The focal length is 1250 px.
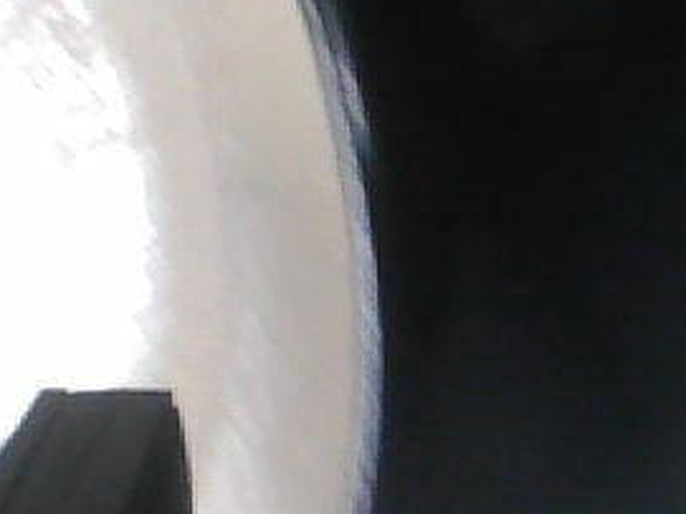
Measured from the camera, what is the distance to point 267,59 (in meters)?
0.141

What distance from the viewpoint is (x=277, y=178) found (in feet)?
0.481

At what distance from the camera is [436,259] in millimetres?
161

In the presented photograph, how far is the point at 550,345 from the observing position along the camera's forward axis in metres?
0.161

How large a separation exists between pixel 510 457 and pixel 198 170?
0.184 ft

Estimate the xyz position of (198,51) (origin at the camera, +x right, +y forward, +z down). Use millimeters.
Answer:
(-17, 152, -25)

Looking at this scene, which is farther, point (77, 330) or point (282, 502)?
point (77, 330)

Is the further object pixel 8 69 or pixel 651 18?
pixel 8 69

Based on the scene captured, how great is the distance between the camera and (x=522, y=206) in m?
0.155

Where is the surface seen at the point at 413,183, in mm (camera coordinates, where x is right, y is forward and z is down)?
(9, 158, -9)

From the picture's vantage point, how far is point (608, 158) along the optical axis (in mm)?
148

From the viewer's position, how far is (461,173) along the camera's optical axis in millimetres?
156

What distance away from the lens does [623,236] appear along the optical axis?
0.151m

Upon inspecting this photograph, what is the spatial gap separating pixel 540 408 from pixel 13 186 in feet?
0.267

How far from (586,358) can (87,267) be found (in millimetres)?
72

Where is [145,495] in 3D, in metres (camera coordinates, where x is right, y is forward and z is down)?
(-0.015, 0.099, 0.018)

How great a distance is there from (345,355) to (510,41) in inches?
1.65

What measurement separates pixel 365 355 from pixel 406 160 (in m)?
0.027

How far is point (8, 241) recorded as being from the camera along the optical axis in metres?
0.191

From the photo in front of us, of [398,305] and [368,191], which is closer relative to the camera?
[368,191]

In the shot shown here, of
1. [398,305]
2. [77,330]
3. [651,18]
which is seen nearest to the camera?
[651,18]

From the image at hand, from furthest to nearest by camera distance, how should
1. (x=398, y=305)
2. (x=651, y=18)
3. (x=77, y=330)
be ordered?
(x=77, y=330) > (x=398, y=305) > (x=651, y=18)
